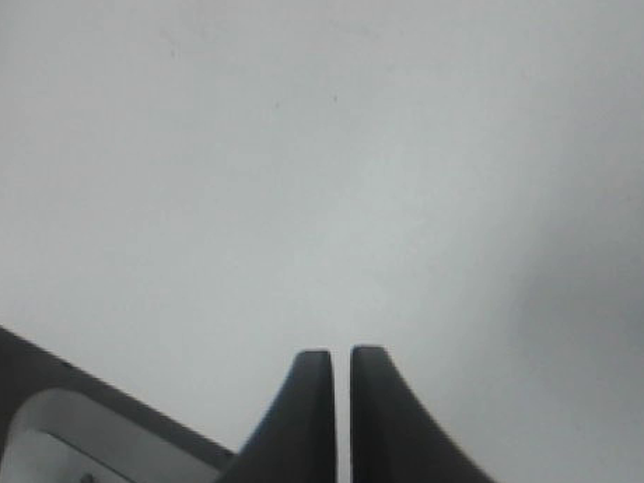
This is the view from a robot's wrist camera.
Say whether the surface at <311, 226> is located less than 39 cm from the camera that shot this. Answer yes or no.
yes
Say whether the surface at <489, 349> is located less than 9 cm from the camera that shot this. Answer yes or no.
no
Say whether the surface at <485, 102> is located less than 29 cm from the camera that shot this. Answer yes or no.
yes
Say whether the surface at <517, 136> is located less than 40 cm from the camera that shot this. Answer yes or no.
yes
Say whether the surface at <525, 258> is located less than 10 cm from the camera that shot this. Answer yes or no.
no
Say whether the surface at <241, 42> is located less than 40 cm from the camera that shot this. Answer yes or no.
yes
